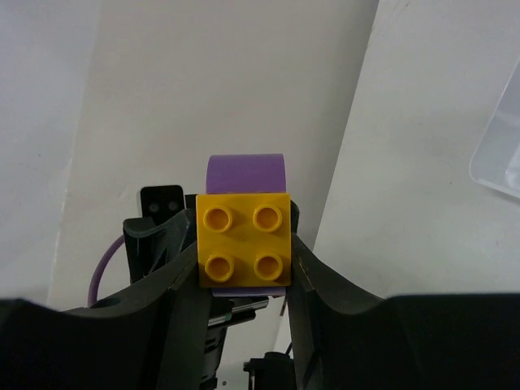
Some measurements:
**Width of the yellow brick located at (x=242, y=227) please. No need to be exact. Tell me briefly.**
The true width of the yellow brick located at (x=242, y=227) is 0.03 m.

